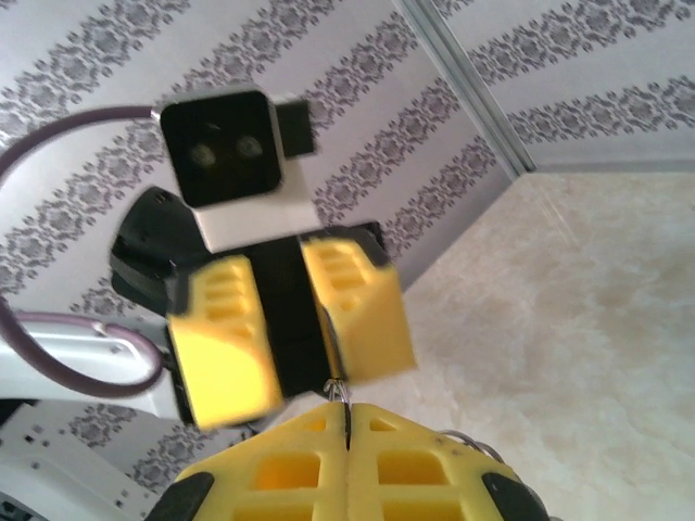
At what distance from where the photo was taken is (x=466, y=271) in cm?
69.2

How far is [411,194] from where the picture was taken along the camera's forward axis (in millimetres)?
804

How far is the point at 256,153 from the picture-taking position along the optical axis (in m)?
0.17

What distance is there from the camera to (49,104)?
0.61 meters

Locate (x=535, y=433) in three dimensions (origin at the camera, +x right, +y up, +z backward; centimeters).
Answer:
(18.0, -16.1, -40.5)

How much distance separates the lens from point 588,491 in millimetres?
339

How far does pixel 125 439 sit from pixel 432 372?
1.811 feet

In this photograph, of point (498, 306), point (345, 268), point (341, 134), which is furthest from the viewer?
point (341, 134)

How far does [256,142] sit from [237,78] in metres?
0.58

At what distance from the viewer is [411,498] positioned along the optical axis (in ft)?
0.19

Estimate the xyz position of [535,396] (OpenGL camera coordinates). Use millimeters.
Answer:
(193, -135, -435)

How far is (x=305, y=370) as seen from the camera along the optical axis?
0.18 metres

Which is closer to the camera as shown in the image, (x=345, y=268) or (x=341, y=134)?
(x=345, y=268)

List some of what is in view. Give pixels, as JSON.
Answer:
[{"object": "keyring", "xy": [340, 389]}]

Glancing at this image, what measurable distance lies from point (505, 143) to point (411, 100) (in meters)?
0.20

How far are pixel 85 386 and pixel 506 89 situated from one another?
751 millimetres

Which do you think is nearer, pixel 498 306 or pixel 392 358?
pixel 392 358

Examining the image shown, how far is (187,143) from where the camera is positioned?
161mm
